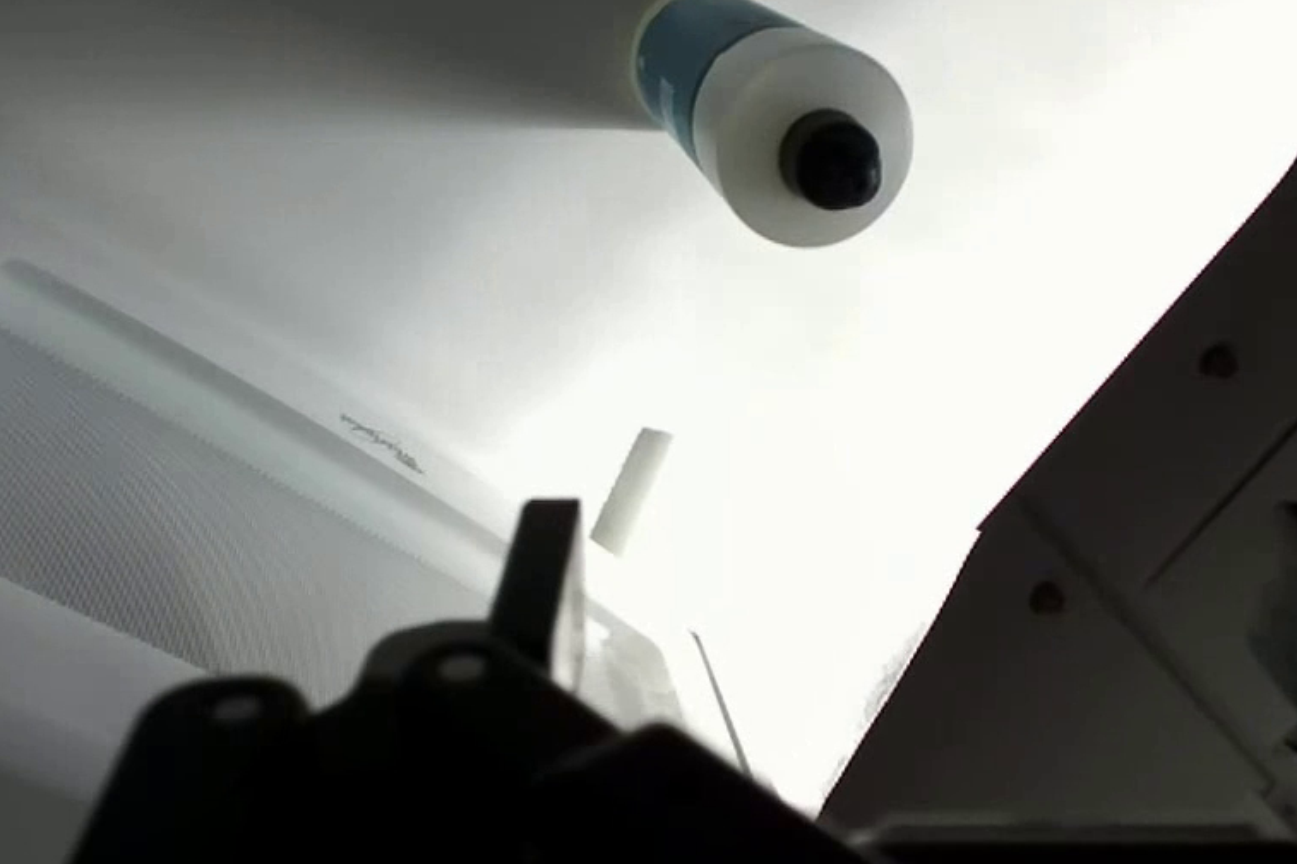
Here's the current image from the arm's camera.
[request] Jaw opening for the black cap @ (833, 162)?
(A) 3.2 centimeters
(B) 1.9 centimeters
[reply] A
